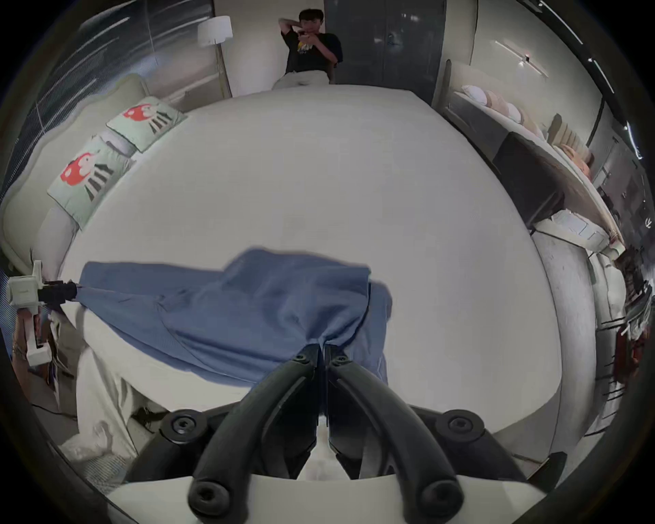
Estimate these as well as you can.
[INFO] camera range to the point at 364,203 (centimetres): 29.6
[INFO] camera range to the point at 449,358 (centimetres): 18.1
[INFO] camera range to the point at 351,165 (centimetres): 35.3
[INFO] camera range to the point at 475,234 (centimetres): 26.8
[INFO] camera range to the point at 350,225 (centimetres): 27.3
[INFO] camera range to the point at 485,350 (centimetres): 18.0
